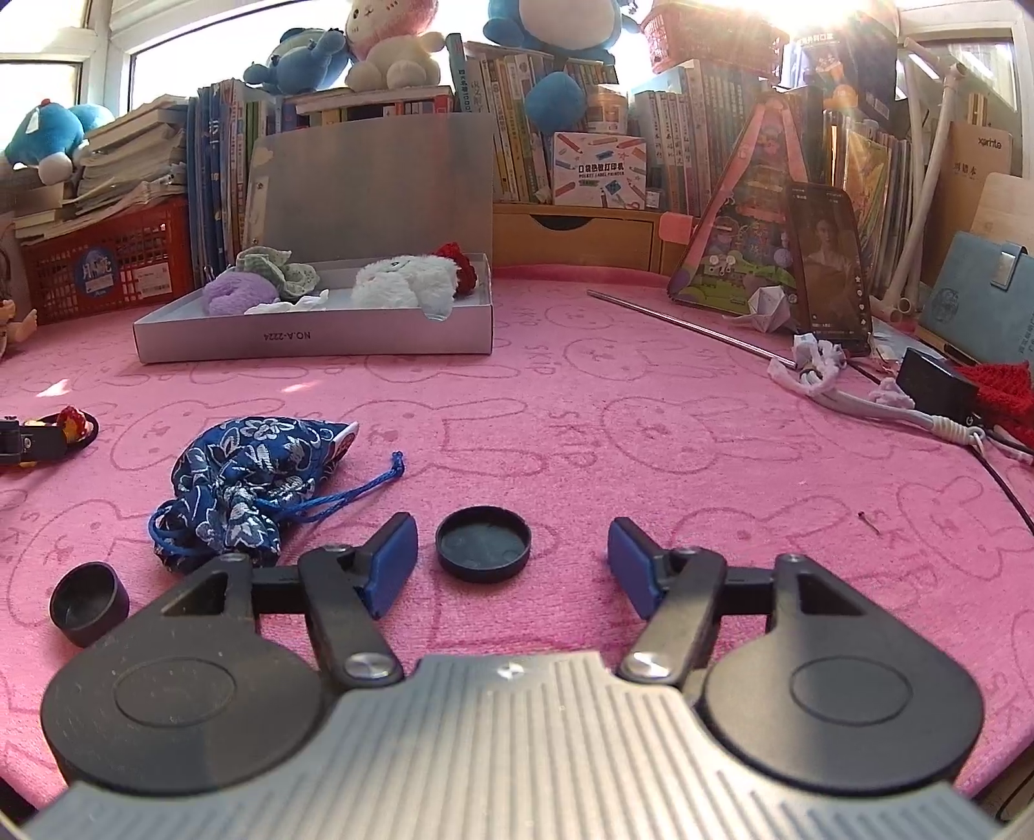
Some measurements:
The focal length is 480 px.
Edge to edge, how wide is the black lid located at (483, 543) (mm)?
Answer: I'd put it at 33 millimetres.
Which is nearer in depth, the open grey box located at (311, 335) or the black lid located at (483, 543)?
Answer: The black lid is in front.
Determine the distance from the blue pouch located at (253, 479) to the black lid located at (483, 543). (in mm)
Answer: Close to 86 millimetres.
